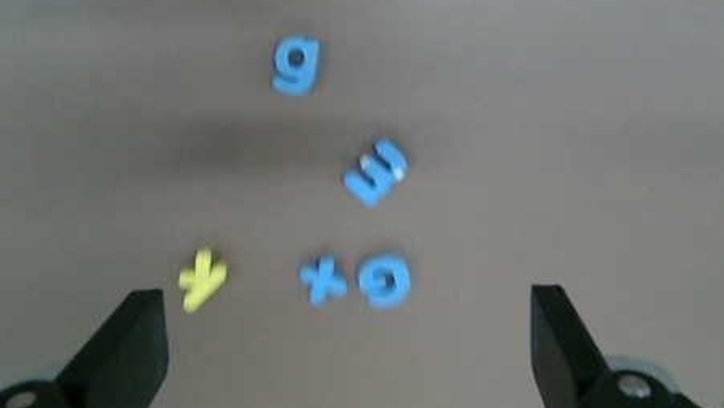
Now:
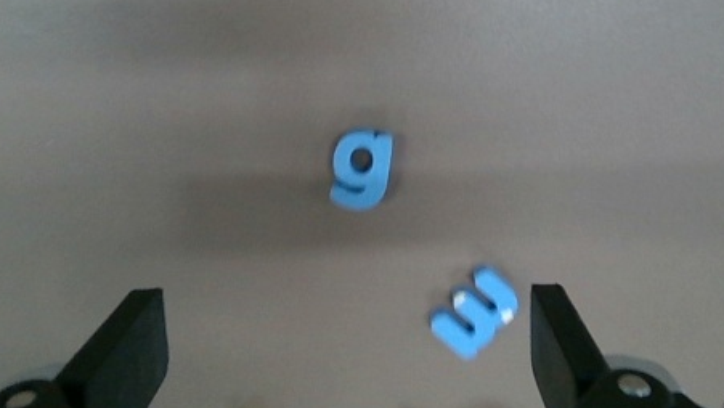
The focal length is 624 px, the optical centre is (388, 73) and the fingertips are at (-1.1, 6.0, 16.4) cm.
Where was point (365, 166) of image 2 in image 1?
[299, 63]
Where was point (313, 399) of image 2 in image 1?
[257, 236]
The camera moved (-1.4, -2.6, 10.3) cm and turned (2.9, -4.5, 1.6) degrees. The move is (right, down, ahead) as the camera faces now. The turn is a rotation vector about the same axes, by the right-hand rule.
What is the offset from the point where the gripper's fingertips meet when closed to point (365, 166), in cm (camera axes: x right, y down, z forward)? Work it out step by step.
Match in image 1: (299, 63)
Lens distortion: small
Without the rotation = (299, 63) rotated by (-2.9, 4.5, -1.6) degrees = (349, 96)
Disparity in y = 96 - 166 = -70 px
Pixels from centre = 96 - 73 = 23 px
Depth = (focal length × move down - pixels from centre × move ahead) / disparity = (624 × (-2.6) - 23 × 10.3) / (-70) = (-1622.4 - 236.9) / (-70) = -1859.3 / (-70) = 26.6 cm
Right of the camera = (x - centre x) × depth / focal length = (365 - 388) × 26.6 / 624 = -1.0 cm
Down from the camera = (y - centre y) × depth / focal length = (166 - 73) × 26.6 / 624 = 4.0 cm
From the fingertips = (right, down, depth) - fingertips = (-1.0, 4.0, 26.6) - (-1.1, 6.0, 16.4) = (0.1, -2.0, 10.2) cm
Between the fingers? no
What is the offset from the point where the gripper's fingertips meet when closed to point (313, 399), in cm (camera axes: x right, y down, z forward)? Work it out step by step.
Match in image 1: (257, 236)
Lens distortion: small
Without the rotation = (257, 236) rotated by (-2.9, 4.5, -1.6) degrees = (311, 271)
Disparity in y = 271 - 399 = -128 px
Pixels from centre = 271 - 73 = 198 px
Depth = (focal length × move down - pixels from centre × move ahead) / disparity = (624 × (-2.6) - 198 × 10.3) / (-128) = (-1622.4 - 2039.4) / (-128) = -3661.8 / (-128) = 28.6 cm
Right of the camera ≈ -3.5 cm
Down from the camera ≈ 15.1 cm
From the fingertips = (right, down, depth) - fingertips = (-3.5, 15.1, 28.6) - (-1.1, 6.0, 16.4) = (-2.4, 9.1, 12.2) cm
Between the fingers? no
